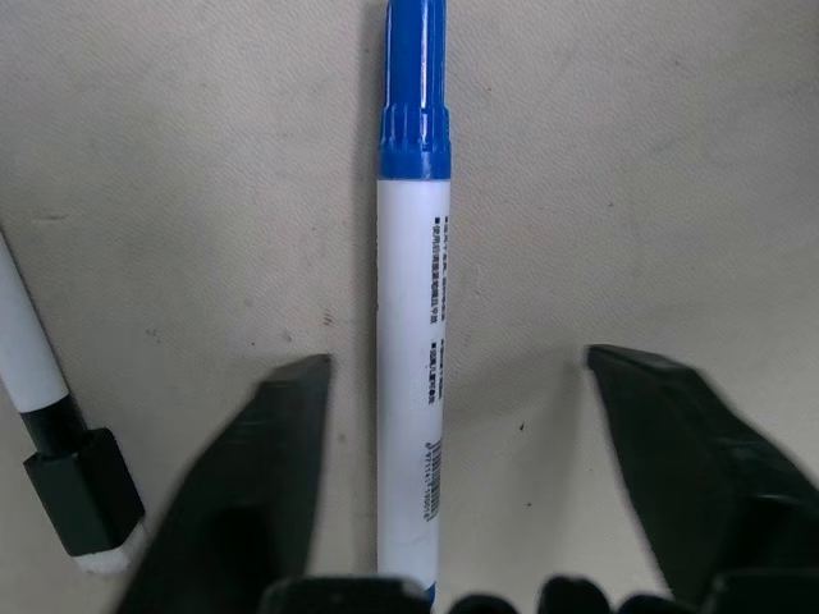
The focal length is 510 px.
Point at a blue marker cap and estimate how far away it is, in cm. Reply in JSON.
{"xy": [413, 152], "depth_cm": 8.9}
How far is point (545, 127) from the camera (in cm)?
9.5
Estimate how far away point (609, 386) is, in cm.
10.0
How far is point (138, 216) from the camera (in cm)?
9.4
